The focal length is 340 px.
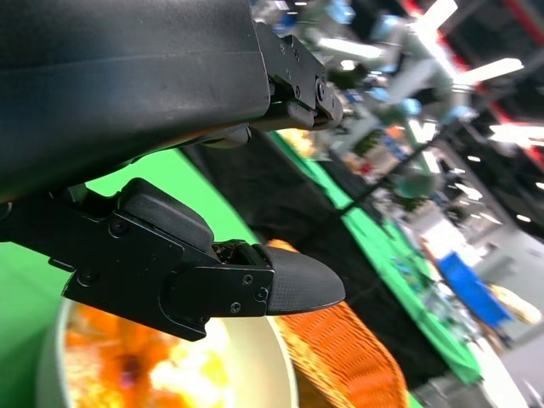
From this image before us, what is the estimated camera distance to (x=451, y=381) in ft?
3.280

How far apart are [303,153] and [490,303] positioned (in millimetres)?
738

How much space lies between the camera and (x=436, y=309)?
1009mm

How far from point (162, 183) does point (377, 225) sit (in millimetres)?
1013

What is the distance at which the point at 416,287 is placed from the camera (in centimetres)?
107.2

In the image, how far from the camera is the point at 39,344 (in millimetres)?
256

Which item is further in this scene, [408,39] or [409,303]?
[408,39]

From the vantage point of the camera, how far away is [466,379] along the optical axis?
0.977 m

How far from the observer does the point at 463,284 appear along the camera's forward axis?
104.2 centimetres

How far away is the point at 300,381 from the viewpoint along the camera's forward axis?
13.77 inches

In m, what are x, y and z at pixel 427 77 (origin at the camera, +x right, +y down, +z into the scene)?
(0.750, -0.639, 1.669)

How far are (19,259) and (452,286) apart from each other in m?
1.118

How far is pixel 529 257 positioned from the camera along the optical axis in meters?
1.363

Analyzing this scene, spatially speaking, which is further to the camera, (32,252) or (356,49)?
(356,49)

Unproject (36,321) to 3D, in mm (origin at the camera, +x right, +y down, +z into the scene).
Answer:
(-193, 93, 264)

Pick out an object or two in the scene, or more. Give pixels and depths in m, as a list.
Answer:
- basket [348,358]: 0.517 m

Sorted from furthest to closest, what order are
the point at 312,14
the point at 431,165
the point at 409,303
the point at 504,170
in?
the point at 504,170 → the point at 431,165 → the point at 312,14 → the point at 409,303

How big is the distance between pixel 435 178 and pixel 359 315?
2.789 ft
